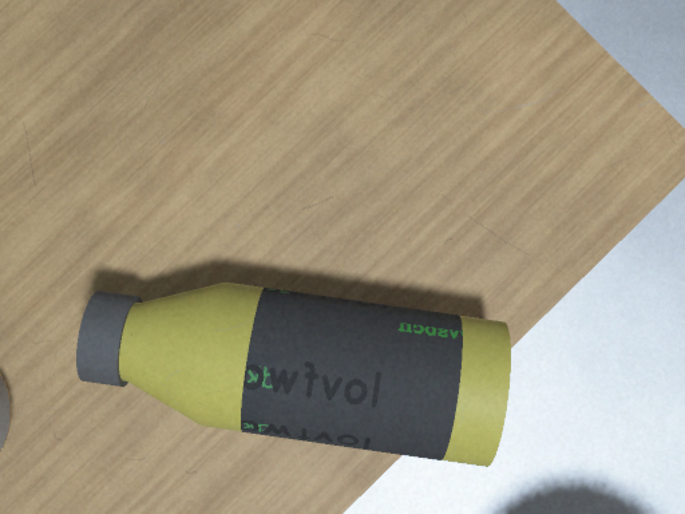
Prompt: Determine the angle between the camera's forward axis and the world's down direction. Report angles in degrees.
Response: 4 degrees

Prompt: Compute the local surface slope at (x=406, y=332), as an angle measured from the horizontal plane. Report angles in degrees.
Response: 41 degrees

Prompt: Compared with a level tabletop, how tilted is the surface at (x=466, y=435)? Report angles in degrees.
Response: 33 degrees

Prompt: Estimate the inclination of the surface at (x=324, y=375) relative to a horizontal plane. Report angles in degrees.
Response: 2 degrees

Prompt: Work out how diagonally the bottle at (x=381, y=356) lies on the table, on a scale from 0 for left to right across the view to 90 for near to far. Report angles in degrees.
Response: 8 degrees

